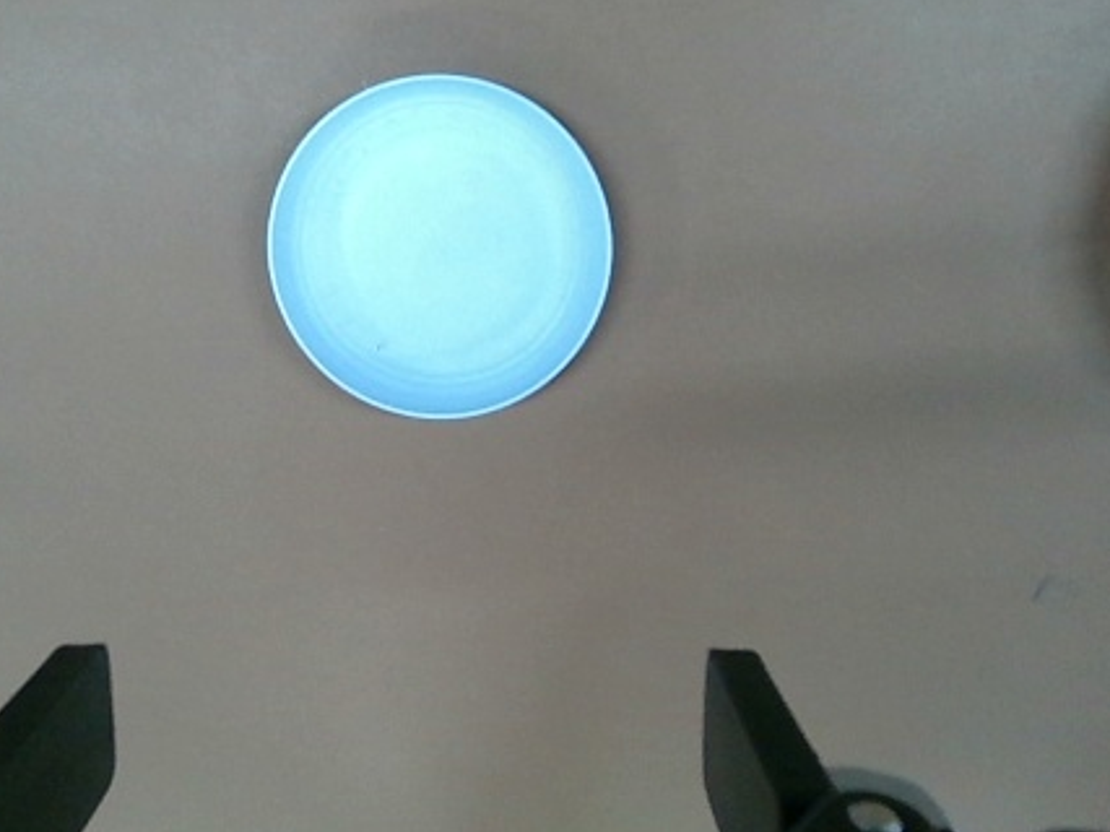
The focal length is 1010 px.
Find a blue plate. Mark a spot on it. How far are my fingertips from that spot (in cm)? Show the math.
Where the fingertips would meet: at (407, 709), depth ≈ 16.4 cm
Blue plate: at (438, 232), depth ≈ 59.7 cm
Forward = object depth − fingertip depth = 59.7 − 16.4 = 43.3 cm
Right of the fingertips ≈ -0.9 cm
Down from the fingertips ≈ -11.9 cm
Distance = √(forward² + right² + down²) = √(43.3² + (-0.9)² + (-11.9)²) = 44.9 cm
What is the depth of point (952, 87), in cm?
57.5
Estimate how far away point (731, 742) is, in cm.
13.5
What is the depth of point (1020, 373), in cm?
60.2
